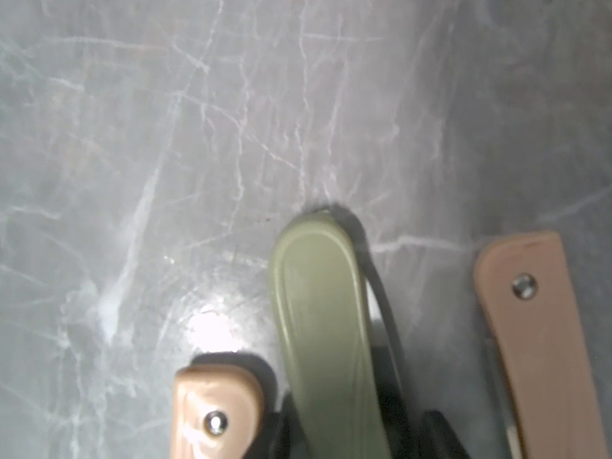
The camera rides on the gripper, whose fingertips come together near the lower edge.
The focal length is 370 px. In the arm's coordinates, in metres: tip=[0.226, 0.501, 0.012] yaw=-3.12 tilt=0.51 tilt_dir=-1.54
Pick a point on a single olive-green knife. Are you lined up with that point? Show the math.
Single olive-green knife: at (330, 357)
Spot straight below the gripper: (344, 434)
Error right in the image ≈ -0.003 m
Error up in the image ≈ 0.021 m
Image right, in the arm's axes = (cos(yaw), sin(yaw)) = (cos(-3.12), sin(-3.12)) = (-1.000, -0.022)
Image up, in the arm's axes = (-sin(yaw), cos(yaw)) = (0.022, -1.000)
Move = error right · image right + error up · image up = -0.003 · (-1.000, -0.022) + 0.021 · (0.022, -1.000) = (0.003, -0.021) m
Target = tip + move = (0.226, 0.501) + (0.003, -0.021) = (0.229, 0.480) m
Distance to move = √(0.003² + (-0.021)²) = 0.021 m
Lined up (within 0.02 m)? 0.021 ≥ 0.02, so no
